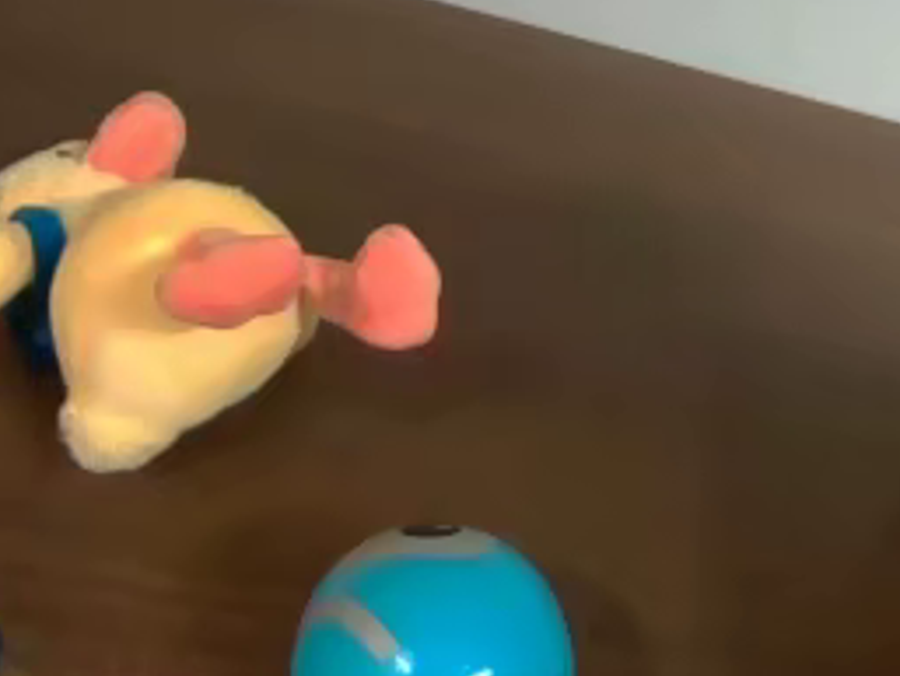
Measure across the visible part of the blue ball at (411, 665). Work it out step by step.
Physical size ≈ 5.6 cm
Opposite edges: (292, 665), (572, 665)
Size in pixels = 572 − 292 = 280 px
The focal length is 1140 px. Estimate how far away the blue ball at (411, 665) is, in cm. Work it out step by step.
Distance = focal length × physical size / size in pixels = 1140 × 5.6 / 280 = 22.8 cm
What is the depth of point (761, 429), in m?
0.382
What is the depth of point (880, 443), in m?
0.392
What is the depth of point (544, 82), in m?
0.561
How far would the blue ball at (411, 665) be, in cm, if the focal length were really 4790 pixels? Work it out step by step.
Distance = focal length × physical size / size in pixels = 4790 × 5.6 / 280 = 95.8 cm
